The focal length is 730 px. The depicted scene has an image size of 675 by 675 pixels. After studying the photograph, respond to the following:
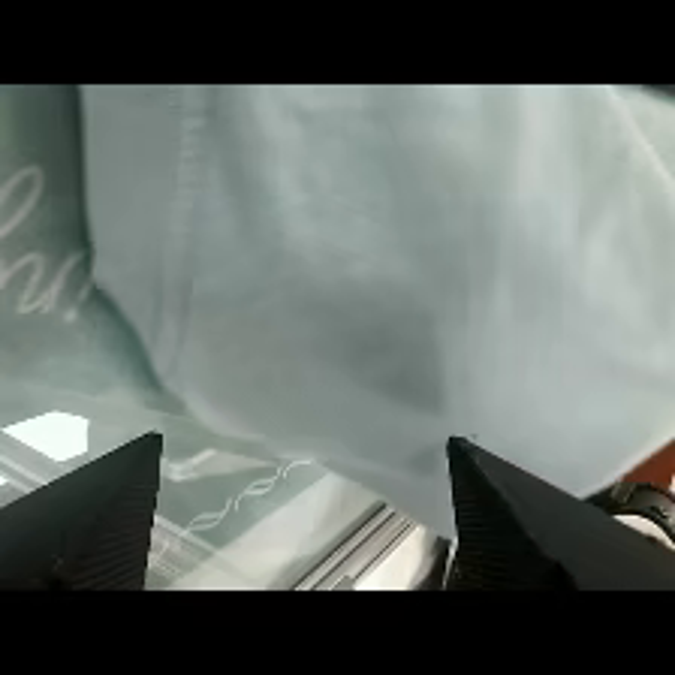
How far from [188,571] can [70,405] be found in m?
0.099

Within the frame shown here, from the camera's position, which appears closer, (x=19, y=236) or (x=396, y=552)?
(x=19, y=236)

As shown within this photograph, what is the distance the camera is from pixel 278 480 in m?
0.311

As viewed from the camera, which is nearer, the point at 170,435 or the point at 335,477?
the point at 170,435

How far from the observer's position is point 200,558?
0.909 ft

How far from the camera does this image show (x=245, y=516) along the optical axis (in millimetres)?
296

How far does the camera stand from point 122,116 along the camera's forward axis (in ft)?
0.627

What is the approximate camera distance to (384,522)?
0.423m

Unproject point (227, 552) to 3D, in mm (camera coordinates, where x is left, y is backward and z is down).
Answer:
(35, -293, 83)

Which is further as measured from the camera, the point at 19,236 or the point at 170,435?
the point at 170,435

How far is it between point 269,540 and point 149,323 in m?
0.137

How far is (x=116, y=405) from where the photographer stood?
0.717ft

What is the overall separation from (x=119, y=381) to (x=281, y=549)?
0.146 metres

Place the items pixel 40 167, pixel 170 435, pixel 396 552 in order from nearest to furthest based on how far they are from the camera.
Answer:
pixel 40 167
pixel 170 435
pixel 396 552

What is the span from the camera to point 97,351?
0.685 feet

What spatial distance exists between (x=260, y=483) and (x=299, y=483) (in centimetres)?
3.3

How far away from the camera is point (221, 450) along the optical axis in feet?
0.884

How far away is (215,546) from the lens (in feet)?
0.930

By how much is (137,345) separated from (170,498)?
6.2cm

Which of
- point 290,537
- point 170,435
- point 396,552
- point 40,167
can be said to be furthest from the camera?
point 396,552

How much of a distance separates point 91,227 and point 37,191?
0.018 meters

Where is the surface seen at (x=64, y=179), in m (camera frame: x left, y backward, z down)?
(0.064, -0.184, -0.043)

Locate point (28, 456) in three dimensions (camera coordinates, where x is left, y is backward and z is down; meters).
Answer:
(0.077, -0.196, 0.029)
